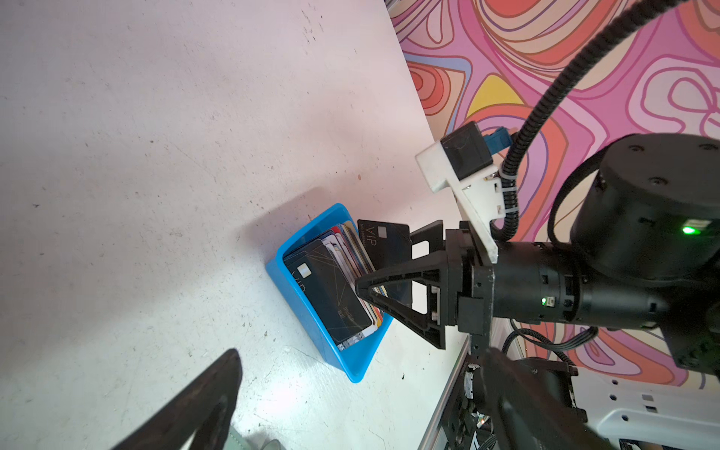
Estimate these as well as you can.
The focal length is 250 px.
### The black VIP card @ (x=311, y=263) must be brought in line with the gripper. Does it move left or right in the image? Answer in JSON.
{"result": "right"}

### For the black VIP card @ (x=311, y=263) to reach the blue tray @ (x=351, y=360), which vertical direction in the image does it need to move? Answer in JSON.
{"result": "down"}

